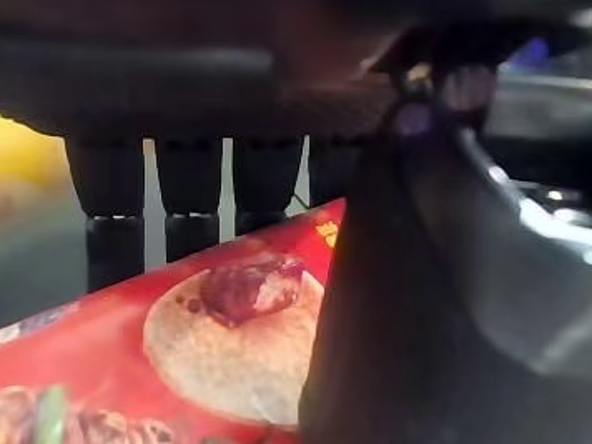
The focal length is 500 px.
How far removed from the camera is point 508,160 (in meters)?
0.06

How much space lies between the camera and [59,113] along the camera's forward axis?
68mm

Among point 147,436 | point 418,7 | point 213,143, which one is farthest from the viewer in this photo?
point 213,143

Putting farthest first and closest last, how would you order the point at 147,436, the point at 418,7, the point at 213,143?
1. the point at 213,143
2. the point at 147,436
3. the point at 418,7

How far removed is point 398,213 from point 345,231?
14mm

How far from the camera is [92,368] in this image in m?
0.09

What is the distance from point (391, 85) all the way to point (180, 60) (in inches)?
0.99

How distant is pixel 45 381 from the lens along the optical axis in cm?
8.6

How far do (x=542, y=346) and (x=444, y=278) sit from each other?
0.01 m

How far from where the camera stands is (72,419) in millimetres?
84

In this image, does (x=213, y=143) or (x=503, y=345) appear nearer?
(x=503, y=345)

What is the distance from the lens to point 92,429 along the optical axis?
0.275ft

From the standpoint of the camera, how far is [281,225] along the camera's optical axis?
0.378ft

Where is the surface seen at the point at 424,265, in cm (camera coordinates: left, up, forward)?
(-1.4, -0.5, 5.7)

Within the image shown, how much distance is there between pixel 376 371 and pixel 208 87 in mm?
41

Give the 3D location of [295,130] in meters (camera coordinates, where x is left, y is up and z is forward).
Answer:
(0.000, 0.014, 0.076)

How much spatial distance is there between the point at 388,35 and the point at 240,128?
0.03 metres

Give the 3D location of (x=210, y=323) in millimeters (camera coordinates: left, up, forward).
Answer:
(16, -19, 97)

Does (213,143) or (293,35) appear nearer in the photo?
(293,35)

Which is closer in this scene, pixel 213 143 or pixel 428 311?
pixel 428 311

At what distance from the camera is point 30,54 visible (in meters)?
0.05

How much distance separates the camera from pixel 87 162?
0.12m
